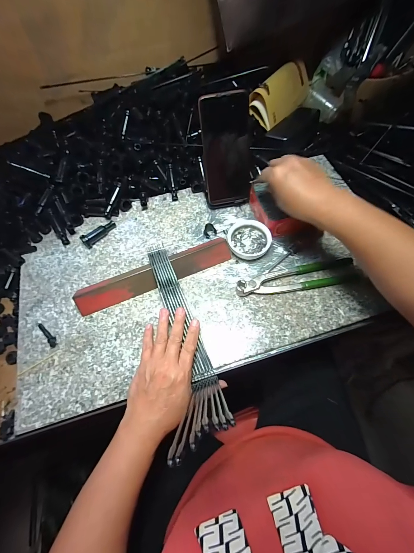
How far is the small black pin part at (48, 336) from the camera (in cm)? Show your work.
Edge pixels: (39, 323), (54, 347)
True size: about 4.4 cm
Size in the image = sqrt((54 - 39)^2 + (347 - 323)^2) = 28 px
Focal length: about 250 px
Distance from the camera = focal length * true size / size in the image = 250 * 4.4 / 28 = 39.3 cm
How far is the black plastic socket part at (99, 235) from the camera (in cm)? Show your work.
Edge pixels: (82, 243), (116, 225)
True size: about 7.0 cm
Size in the image = sqrt((116 - 82)^2 + (243 - 225)^2) = 38 px
Distance from the camera = focal length * true size / size in the image = 250 * 7.0 / 38 = 46.1 cm
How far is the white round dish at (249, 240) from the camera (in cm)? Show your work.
Edge pixels: (226, 240), (272, 240)
True size: about 8.0 cm
Size in the image = 272 - 226 = 46 px
Distance from the camera = focal length * true size / size in the image = 250 * 8.0 / 46 = 43.5 cm
